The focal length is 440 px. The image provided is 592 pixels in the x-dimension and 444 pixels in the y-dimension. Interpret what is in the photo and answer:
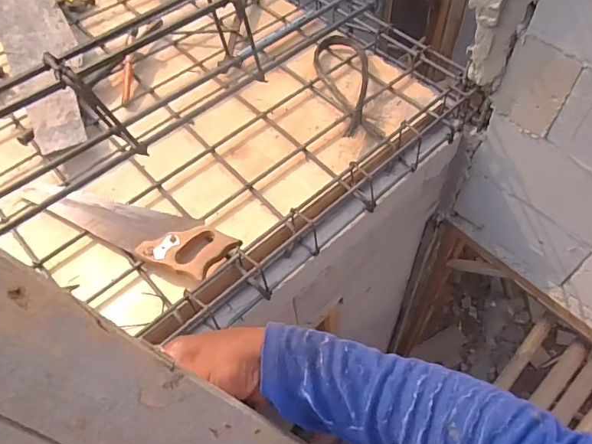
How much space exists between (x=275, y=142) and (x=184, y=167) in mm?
219

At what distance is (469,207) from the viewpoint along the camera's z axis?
1280mm

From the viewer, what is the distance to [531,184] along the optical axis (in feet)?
3.510

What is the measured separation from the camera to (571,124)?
2.941ft

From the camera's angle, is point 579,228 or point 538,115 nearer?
point 538,115

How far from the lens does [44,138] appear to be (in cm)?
101.4

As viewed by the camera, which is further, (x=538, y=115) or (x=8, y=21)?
(x=8, y=21)

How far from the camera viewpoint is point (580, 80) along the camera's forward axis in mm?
829

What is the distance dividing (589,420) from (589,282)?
0.529m

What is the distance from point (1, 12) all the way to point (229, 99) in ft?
2.133

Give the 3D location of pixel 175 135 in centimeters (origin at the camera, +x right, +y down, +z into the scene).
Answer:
(-28.7, -20.7, 107.8)

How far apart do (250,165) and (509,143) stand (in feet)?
2.024

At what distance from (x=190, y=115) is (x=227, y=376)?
2.954 feet

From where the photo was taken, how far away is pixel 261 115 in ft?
3.631

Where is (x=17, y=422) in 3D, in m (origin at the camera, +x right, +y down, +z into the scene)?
(-0.156, 0.113, 0.256)

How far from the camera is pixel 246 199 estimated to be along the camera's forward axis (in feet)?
3.203

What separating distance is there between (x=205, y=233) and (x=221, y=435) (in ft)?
1.981

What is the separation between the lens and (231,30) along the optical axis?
4.177 ft

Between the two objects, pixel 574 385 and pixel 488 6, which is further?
pixel 574 385

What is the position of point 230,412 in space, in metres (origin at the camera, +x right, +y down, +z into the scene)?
(-0.049, 0.142, 0.334)

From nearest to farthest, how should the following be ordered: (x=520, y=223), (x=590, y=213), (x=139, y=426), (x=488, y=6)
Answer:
(x=139, y=426)
(x=488, y=6)
(x=590, y=213)
(x=520, y=223)

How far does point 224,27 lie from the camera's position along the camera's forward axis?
50.27 inches

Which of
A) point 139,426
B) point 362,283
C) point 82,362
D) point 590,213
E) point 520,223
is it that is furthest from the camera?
point 362,283
